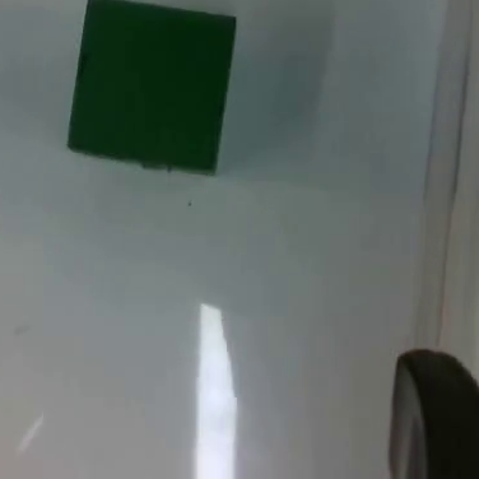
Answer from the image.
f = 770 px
How wide must the gripper open to fit around the green cube, in mm? approx. 48 millimetres
Tell me the distance from the viewpoint to the green cube. I need it in mm. approx. 244 millimetres
